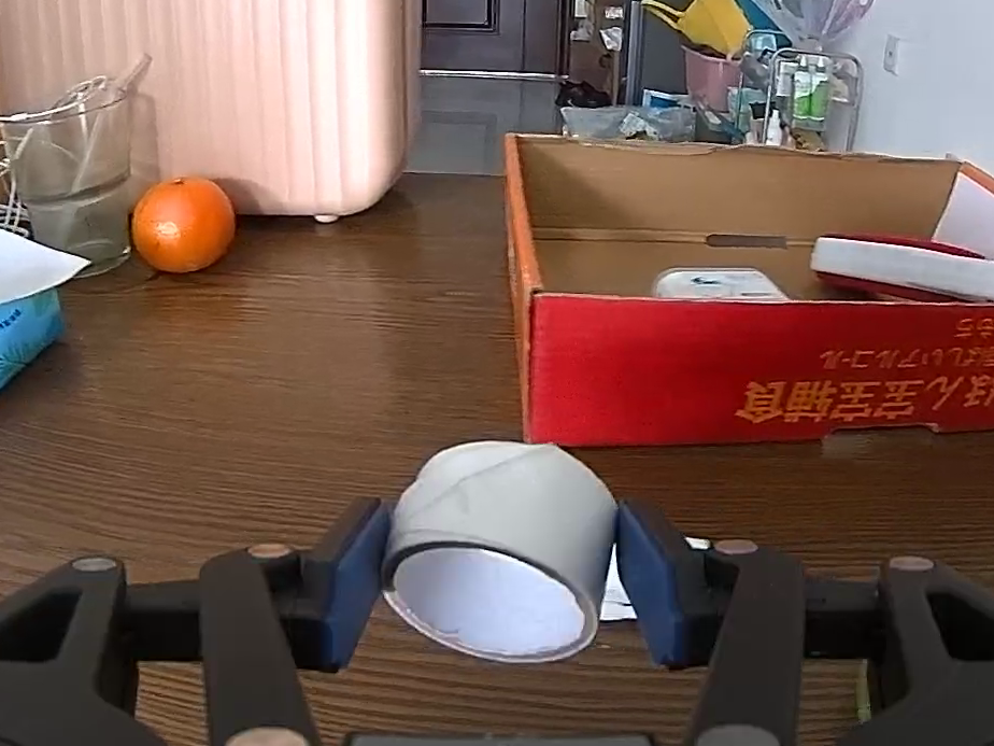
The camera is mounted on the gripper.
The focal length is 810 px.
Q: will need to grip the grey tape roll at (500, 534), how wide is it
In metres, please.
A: about 0.039 metres
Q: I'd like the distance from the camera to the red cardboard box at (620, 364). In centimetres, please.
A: about 30.5 centimetres
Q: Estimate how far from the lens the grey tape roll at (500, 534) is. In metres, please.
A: about 0.131 metres
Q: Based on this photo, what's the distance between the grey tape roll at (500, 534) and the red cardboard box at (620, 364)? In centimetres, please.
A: about 18.0 centimetres
